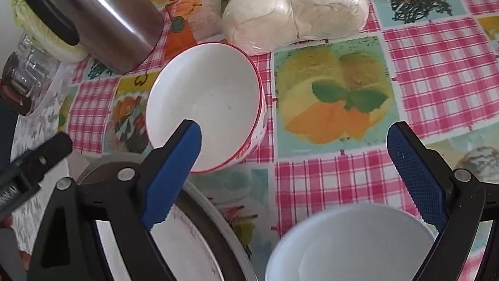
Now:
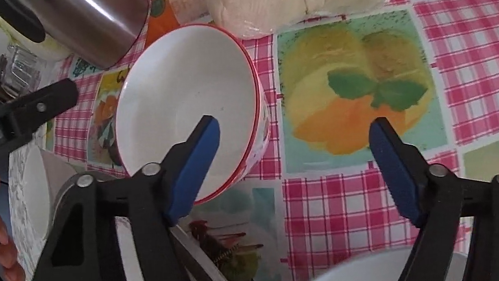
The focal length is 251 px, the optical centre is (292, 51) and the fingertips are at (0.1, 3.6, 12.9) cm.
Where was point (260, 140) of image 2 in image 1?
[258, 133]
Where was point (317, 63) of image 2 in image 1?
[304, 75]
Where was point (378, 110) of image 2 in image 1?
[349, 111]
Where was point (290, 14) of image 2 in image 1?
[285, 38]
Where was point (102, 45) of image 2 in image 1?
[120, 52]
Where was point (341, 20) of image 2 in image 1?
[324, 43]
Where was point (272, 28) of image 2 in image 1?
[270, 47]
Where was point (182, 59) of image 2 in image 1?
[200, 69]
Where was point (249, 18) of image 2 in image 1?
[253, 39]
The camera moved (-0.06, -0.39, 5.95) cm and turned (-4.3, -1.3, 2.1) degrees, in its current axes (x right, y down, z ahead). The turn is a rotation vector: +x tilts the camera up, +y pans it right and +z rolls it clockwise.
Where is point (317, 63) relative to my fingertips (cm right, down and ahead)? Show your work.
Match in image 1: (304, 75)
Lens distortion: small
Corrected for the turn = (304, 75) rotated by (4.3, 1.3, -2.1) degrees = (310, 56)
Parallax in x = 310 - 317 = -7 px, too small to triangulate
Depth by eye ≈ 18.8 cm
Right of the camera = (x - centre x) * depth / focal length = (317 - 292) * 18.8 / 251 = 1.9 cm
Down from the camera = (y - centre y) * depth / focal length = (63 - 51) * 18.8 / 251 = 0.9 cm
Offset = (right, down, depth) - fingertips = (1.9, 0.9, 18.8) - (0.1, 3.6, 12.9) = (1.8, -2.7, 5.9) cm
Would closing now pinch that exact spot? no
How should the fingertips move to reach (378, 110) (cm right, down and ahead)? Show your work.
Match in image 1: (349, 111)
Lens distortion: too large to triangulate
Depth by eye ≈ 16.0 cm
Right of the camera ≈ 5.9 cm
Down from the camera ≈ 4.0 cm
Offset = (right, down, depth) - fingertips = (5.9, 4.0, 16.0) - (0.1, 3.6, 12.9) = (5.8, 0.4, 3.1) cm
Would closing now pinch that exact spot? no
